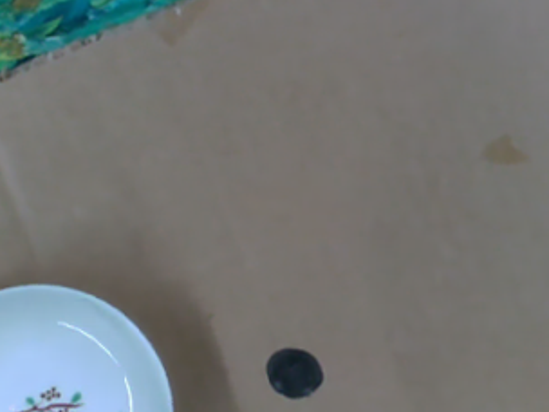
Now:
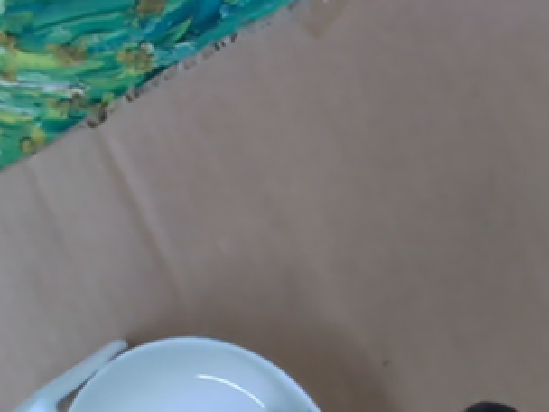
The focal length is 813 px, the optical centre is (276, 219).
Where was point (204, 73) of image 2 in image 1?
[71, 63]
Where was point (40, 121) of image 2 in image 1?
out of view
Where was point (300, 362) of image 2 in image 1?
[138, 314]
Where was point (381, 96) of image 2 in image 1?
[219, 96]
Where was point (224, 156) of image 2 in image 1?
[84, 135]
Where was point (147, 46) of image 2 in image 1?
[19, 36]
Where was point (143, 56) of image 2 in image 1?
[15, 45]
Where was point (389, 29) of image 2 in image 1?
[227, 43]
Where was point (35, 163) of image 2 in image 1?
out of view
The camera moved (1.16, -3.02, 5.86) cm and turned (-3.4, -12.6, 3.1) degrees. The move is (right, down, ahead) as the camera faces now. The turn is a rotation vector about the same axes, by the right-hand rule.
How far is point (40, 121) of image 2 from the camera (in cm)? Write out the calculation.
Same point in image 1: out of view, so can't triangulate
Depth ≈ 30.4 cm
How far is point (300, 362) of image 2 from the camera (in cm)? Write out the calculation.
Same point in image 1: (138, 314)
Lens distortion: small
Corrected for the turn = (138, 314) rotated by (3.4, 12.6, -3.1) degrees = (322, 267)
Disparity in y = 267 − 362 = -95 px
Pixels from centre = 267 − 219 = 48 px
Depth = (focal length × move down − pixels from centre × move ahead) ÷ disparity = (813 × (-3.02) − 48 × 5.86) ÷ (-95) = (-2455.26 − 281.28) ÷ (-95) = -2736.54 ÷ (-95) = 28.8 cm
